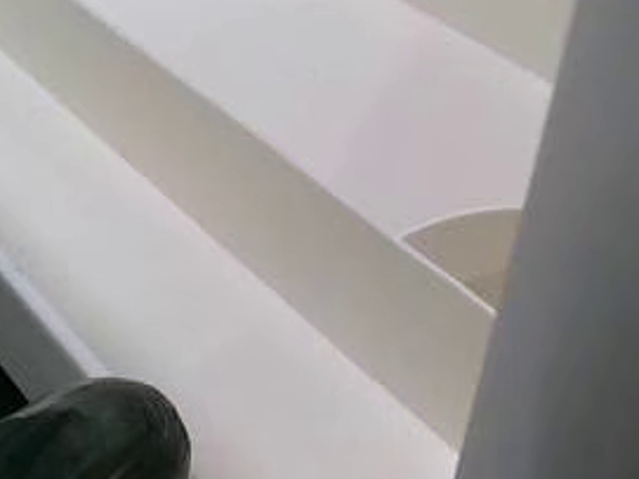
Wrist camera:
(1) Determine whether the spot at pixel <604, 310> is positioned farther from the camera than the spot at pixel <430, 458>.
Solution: no
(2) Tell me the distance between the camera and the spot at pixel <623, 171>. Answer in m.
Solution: 0.062 m
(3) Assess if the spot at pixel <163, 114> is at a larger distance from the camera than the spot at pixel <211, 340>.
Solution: yes
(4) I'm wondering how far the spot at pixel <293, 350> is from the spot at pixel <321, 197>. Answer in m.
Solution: 0.024 m
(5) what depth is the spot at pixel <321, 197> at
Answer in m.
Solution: 0.149 m
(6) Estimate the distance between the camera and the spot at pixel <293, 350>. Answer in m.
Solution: 0.151 m
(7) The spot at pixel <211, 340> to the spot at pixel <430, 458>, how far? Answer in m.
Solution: 0.040 m
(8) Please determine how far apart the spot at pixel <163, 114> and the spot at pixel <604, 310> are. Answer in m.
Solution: 0.126 m
